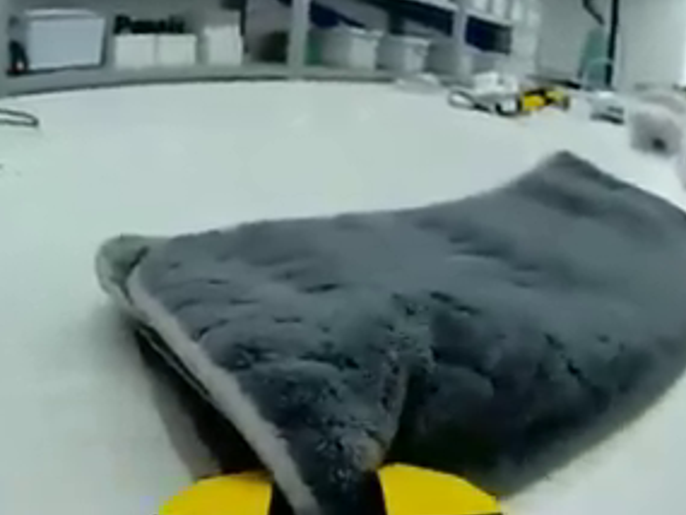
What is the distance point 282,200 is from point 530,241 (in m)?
0.180

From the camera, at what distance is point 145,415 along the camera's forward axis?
15.0 centimetres

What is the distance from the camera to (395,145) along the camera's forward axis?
0.588 meters

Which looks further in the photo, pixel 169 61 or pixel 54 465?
pixel 169 61

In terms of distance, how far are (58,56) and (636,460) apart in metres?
2.452

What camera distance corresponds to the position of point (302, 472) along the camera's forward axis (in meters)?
0.097

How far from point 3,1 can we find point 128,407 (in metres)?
2.033

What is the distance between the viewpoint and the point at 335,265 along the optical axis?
18.3cm

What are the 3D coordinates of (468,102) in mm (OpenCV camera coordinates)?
(292, -358, 1127)

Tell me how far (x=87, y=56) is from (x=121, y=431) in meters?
2.401

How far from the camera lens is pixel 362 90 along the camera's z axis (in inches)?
46.89

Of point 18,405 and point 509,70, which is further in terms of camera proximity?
point 509,70

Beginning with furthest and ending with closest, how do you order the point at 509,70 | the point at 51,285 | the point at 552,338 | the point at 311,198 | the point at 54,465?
the point at 509,70 > the point at 311,198 > the point at 51,285 > the point at 552,338 > the point at 54,465

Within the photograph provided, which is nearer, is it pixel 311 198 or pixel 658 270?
pixel 658 270

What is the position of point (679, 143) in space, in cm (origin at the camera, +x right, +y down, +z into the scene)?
(74.1, -24.3, 92.5)

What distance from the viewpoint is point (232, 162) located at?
446mm

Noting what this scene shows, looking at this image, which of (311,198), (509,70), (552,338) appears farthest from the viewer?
(509,70)

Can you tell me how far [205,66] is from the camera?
2395 mm

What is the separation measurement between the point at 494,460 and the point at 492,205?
183 mm

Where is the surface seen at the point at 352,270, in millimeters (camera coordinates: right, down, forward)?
(3, 5, 181)

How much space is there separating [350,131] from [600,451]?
21.98 inches

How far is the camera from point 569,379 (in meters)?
0.153

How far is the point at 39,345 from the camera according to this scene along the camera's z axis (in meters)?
0.172
